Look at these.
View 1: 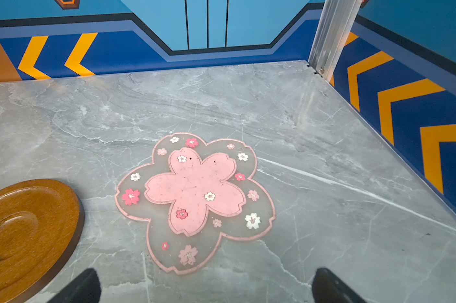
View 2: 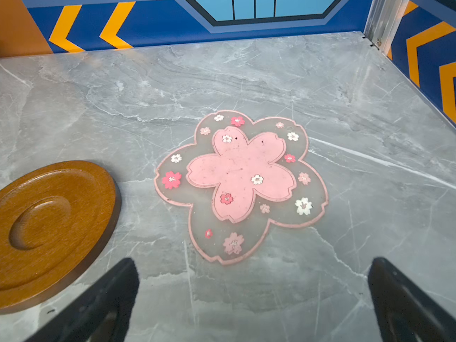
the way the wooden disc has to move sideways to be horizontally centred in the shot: right.
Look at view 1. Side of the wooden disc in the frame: left.
